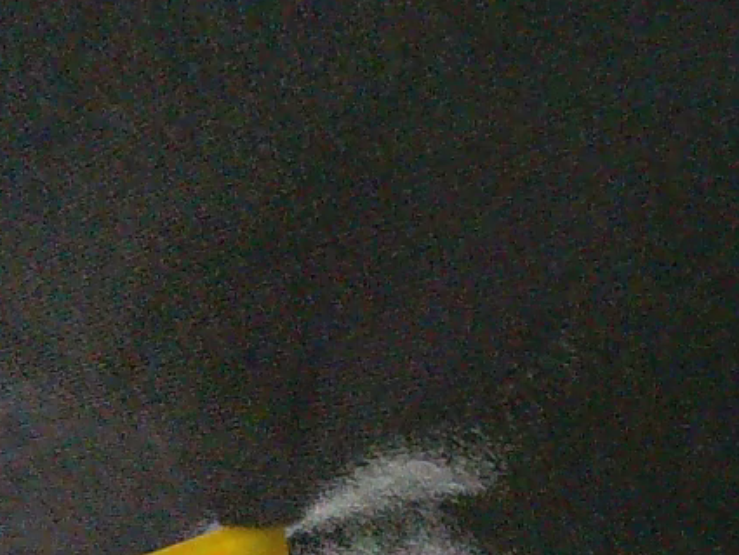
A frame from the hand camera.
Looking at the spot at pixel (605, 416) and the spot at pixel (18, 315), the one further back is the spot at pixel (18, 315).
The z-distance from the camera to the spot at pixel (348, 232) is 2.9 inches.
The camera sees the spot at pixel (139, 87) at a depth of 3.0 inches.
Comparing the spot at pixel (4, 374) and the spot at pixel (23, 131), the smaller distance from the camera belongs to the spot at pixel (23, 131).
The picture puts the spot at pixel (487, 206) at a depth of 2.6 inches.
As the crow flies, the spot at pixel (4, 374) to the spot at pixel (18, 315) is 0.5 inches.
